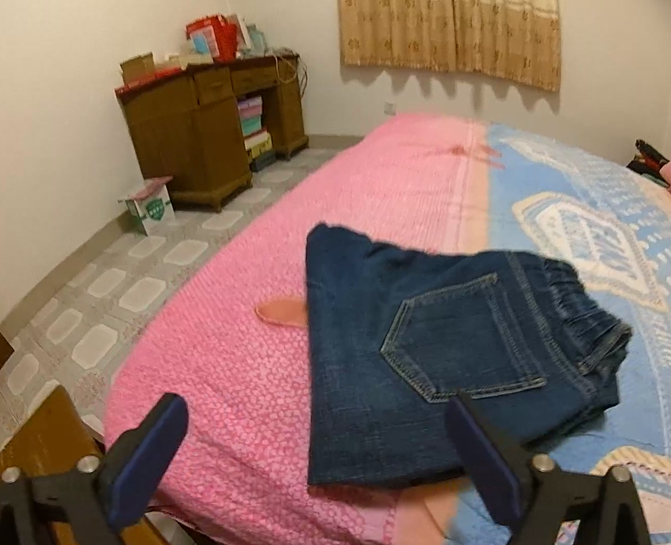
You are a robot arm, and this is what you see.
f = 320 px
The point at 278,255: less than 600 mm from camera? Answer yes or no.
yes
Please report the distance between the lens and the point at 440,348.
251 mm
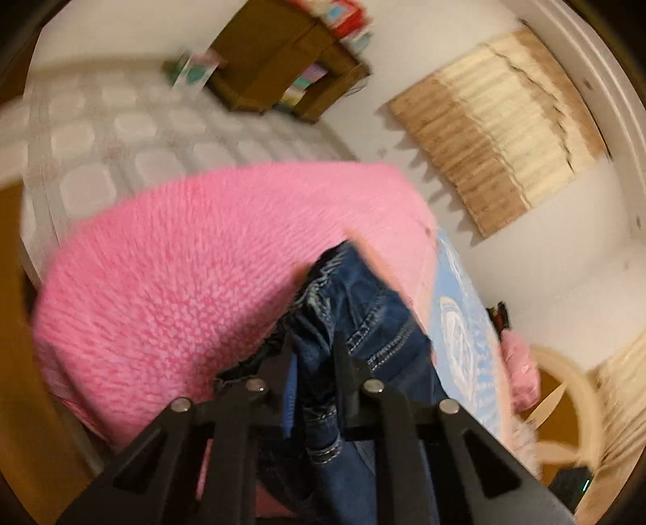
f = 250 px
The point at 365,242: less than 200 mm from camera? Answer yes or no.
no
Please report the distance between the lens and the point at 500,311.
1923 mm
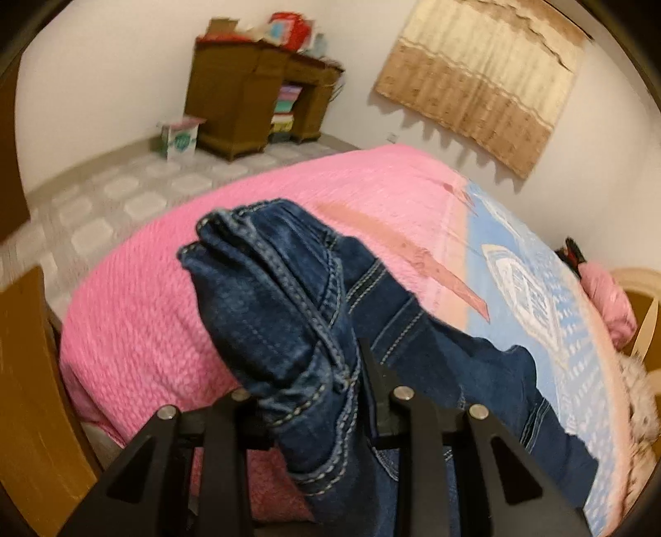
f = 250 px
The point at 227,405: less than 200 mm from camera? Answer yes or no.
yes
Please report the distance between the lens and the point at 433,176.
694 mm
